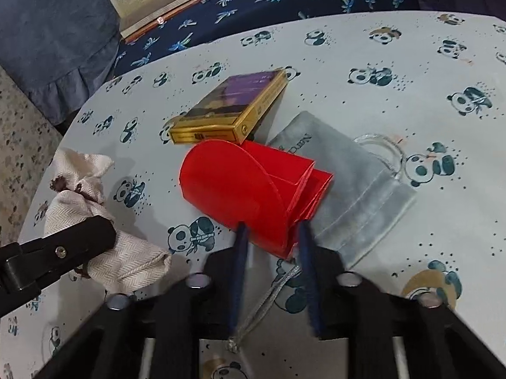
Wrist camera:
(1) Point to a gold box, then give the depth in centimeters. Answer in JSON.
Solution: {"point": [231, 108], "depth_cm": 15.9}
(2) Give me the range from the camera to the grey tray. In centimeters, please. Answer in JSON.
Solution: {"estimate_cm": null}
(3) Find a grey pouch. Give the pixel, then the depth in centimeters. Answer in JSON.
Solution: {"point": [352, 189], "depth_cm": 14.1}
